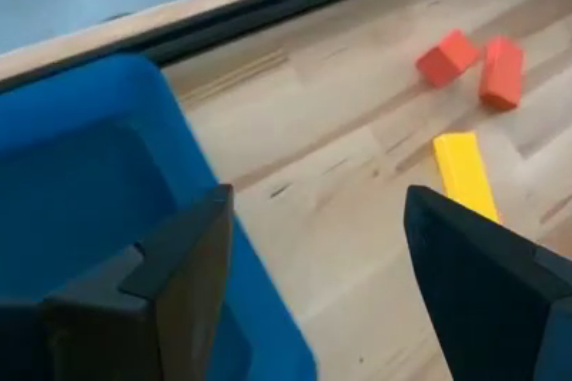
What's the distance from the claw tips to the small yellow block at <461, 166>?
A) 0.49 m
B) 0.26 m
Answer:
B) 0.26 m
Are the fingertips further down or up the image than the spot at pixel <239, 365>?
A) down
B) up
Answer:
B) up
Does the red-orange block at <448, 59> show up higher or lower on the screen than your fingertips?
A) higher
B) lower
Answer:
A) higher
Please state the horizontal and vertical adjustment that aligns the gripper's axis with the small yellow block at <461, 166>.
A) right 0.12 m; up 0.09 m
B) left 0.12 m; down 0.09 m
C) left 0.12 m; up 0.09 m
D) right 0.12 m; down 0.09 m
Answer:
D) right 0.12 m; down 0.09 m
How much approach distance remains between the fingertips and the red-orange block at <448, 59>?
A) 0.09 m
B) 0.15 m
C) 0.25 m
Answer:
C) 0.25 m
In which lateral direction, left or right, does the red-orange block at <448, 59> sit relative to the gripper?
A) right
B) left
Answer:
A) right
